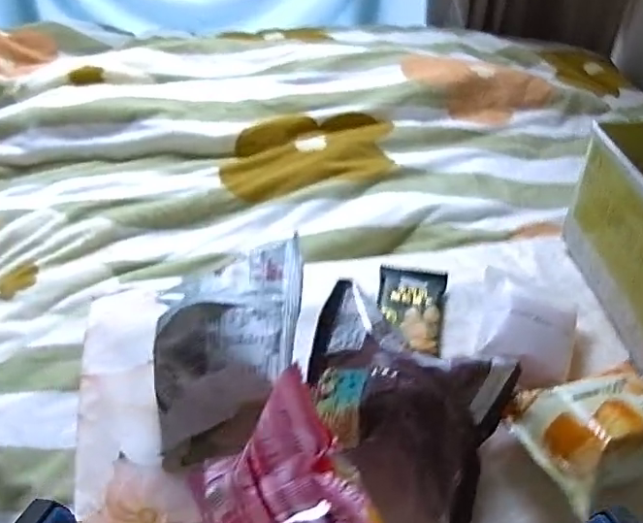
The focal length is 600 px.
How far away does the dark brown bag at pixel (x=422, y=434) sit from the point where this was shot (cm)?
It's roughly 30.1 cm from the lens.
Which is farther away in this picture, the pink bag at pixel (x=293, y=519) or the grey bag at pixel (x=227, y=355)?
That would be the grey bag.
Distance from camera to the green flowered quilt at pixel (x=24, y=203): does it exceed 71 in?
No
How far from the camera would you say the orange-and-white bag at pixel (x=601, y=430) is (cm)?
It's 29.4 cm away.
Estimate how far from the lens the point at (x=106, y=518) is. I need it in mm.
It's about 303 mm away.
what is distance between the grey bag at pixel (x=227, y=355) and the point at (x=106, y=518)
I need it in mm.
Roughly 121 mm.
